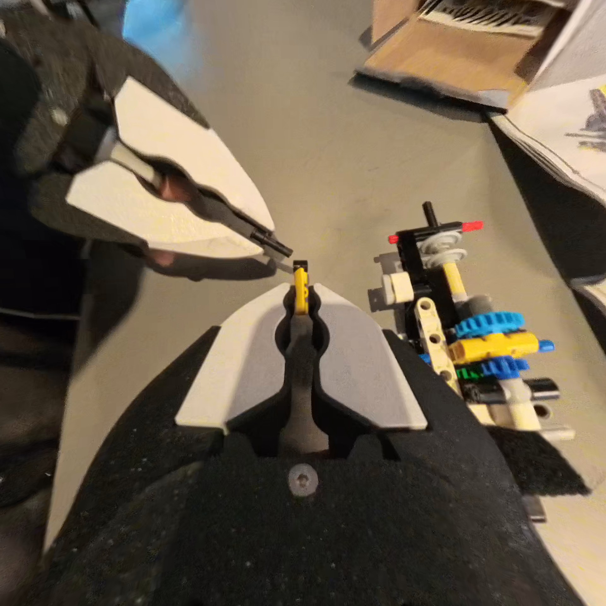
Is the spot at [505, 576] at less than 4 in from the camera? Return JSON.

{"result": true}

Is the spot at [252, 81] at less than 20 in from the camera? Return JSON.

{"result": true}

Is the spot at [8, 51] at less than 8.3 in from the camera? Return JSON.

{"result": true}

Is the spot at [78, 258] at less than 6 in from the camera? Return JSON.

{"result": false}

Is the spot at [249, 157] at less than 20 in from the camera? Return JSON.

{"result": true}

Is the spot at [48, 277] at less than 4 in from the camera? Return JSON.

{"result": false}

